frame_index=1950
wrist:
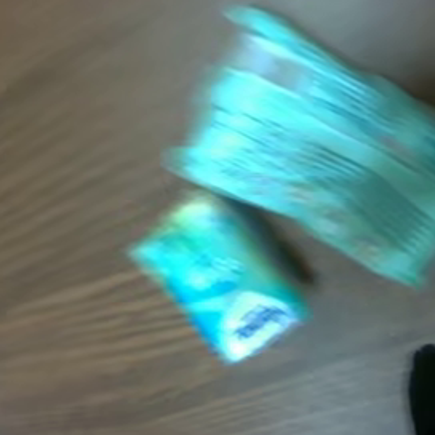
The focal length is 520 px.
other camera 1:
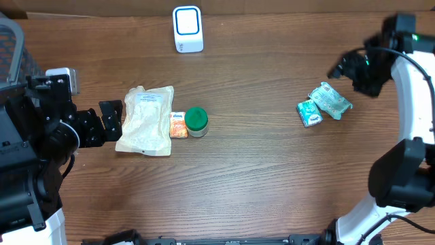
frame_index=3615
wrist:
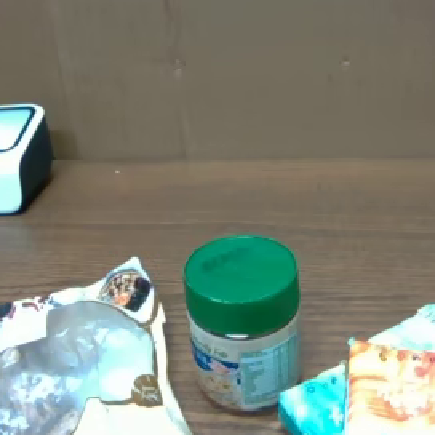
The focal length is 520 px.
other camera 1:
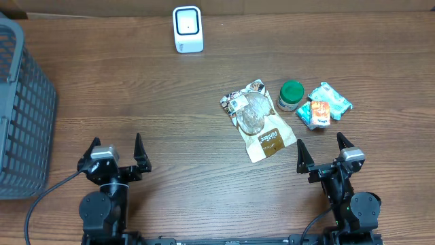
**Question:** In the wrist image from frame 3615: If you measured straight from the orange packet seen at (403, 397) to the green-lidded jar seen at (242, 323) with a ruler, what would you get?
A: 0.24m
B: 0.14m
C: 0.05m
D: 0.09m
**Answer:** D: 0.09m

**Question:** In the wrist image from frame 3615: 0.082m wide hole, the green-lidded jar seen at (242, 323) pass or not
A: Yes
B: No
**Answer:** A: Yes

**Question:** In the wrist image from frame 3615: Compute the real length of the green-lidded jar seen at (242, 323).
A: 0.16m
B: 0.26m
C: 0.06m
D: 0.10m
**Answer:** D: 0.10m

